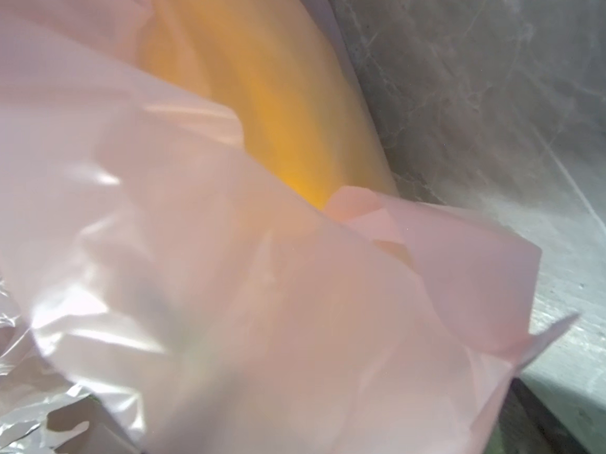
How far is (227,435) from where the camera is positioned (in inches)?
3.08

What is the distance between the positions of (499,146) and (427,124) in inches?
1.27

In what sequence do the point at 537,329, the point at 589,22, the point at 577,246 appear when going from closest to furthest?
the point at 589,22 → the point at 577,246 → the point at 537,329

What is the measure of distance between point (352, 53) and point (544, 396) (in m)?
0.176

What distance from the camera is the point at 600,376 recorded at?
13.1 centimetres

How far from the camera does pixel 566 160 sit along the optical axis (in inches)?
4.48

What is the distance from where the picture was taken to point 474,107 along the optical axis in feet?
0.428

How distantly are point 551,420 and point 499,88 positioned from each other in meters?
0.106

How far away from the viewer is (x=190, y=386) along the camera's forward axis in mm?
82

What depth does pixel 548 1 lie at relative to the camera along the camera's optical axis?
0.102m

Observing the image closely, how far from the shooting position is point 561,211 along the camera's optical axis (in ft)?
0.396

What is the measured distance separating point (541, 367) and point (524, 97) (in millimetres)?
113

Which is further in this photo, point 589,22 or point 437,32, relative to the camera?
point 437,32

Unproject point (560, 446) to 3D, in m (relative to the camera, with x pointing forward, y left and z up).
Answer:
(0.064, -0.051, -0.041)

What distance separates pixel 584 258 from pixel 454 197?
56 millimetres

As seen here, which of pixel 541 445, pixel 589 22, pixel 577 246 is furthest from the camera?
pixel 577 246

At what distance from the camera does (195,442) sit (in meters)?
0.079

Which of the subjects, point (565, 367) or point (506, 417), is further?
point (565, 367)

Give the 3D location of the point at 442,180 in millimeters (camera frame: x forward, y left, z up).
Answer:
(151, -64, 20)

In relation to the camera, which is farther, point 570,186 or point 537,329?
point 537,329

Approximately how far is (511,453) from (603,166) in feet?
0.307

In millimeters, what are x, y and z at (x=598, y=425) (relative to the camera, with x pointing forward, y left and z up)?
(138, -129, -82)

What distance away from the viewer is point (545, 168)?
0.120 meters
